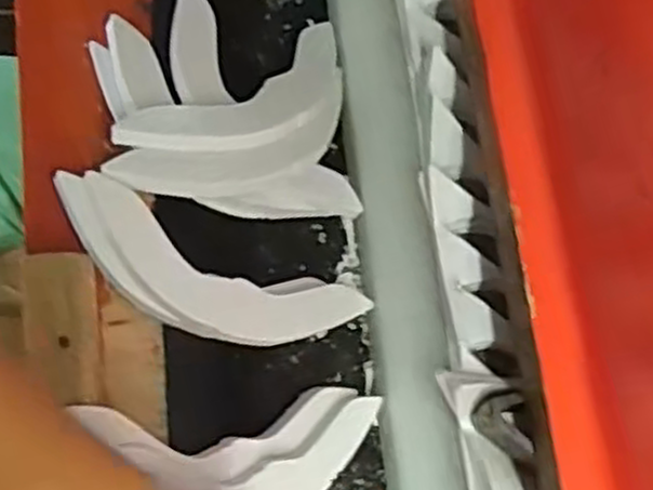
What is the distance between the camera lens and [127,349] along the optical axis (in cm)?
49.7

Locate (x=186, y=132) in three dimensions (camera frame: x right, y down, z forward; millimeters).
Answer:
(-86, -68, 514)

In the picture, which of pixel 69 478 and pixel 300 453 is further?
pixel 300 453

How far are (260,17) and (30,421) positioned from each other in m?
0.38

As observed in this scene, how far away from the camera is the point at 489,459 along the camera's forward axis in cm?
50.4

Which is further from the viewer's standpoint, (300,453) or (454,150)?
(454,150)

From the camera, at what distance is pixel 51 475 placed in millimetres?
324

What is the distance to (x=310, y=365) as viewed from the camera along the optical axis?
0.54m

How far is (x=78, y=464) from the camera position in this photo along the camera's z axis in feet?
1.09

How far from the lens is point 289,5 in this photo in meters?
0.63

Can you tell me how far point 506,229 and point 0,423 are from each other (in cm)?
33.0

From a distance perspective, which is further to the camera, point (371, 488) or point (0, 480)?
point (371, 488)

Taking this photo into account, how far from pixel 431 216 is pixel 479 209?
39mm

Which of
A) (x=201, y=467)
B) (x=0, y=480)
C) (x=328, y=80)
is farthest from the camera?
(x=328, y=80)

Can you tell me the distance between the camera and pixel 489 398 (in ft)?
1.63

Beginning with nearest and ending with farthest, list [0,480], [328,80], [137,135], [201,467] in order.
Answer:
1. [0,480]
2. [201,467]
3. [137,135]
4. [328,80]

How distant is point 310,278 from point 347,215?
0.05 m

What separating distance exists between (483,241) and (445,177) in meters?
0.05

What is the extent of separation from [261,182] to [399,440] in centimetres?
18.0

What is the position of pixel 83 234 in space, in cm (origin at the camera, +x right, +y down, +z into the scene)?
(-14.7, -0.6, 50.1)

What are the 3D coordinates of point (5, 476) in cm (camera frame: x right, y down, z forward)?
(-12.8, 9.3, 32.1)

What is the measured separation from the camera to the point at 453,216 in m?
0.55

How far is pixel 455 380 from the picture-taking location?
19.27 inches
